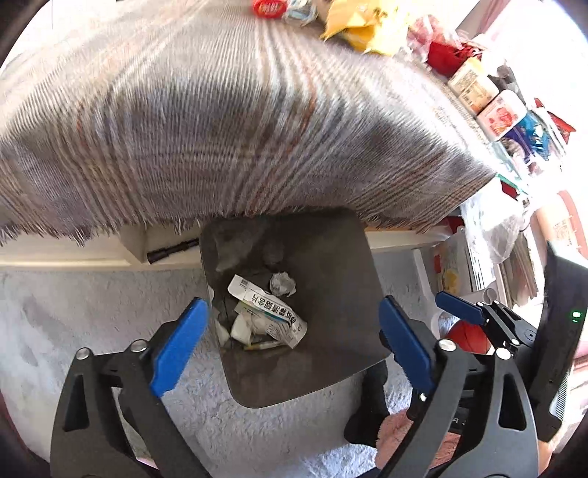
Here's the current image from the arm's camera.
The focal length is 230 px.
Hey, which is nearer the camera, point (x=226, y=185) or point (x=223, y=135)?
Point (x=223, y=135), it seems.
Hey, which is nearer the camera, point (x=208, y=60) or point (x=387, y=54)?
Point (x=208, y=60), it seems.
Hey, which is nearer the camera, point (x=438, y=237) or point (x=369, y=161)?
Point (x=369, y=161), it seems.
